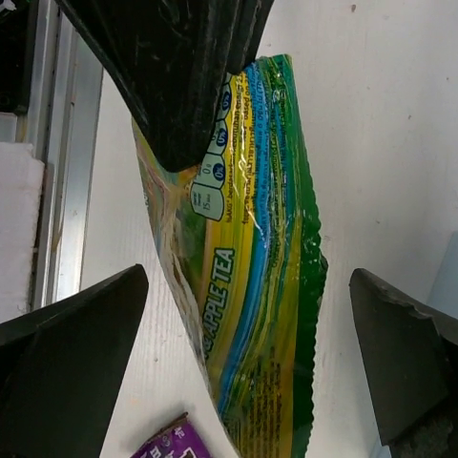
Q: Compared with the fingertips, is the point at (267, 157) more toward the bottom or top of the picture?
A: Top.
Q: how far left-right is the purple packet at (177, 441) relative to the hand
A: 0.061 m to the left.
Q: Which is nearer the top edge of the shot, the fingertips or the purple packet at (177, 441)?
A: The fingertips.
